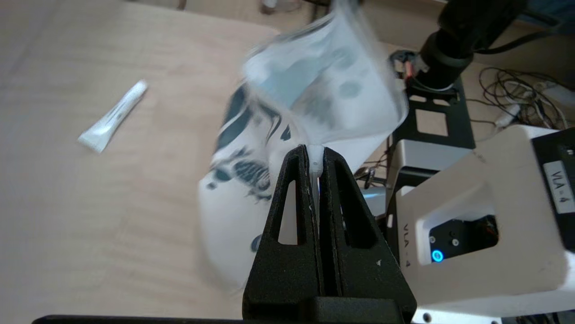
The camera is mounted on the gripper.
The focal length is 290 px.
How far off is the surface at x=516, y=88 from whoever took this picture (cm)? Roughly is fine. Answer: 152
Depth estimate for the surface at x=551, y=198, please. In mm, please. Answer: 217
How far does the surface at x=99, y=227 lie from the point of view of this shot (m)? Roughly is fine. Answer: 0.22
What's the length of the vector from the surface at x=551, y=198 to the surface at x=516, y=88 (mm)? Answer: 1699
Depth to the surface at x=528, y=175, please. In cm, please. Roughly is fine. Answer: 24
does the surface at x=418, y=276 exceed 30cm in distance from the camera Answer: yes
